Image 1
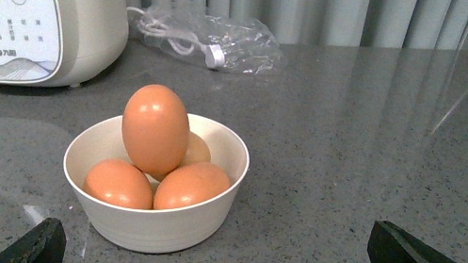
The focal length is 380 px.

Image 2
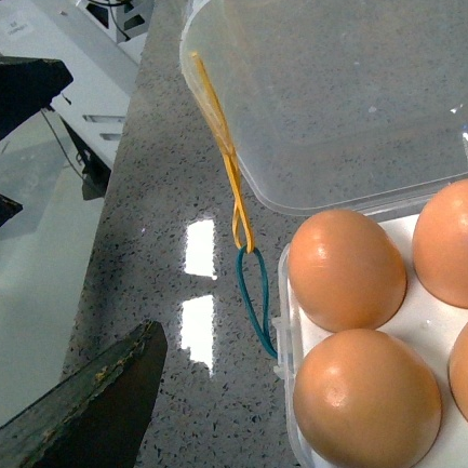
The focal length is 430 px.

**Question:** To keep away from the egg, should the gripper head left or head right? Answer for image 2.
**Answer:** left

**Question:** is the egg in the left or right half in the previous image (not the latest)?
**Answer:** left

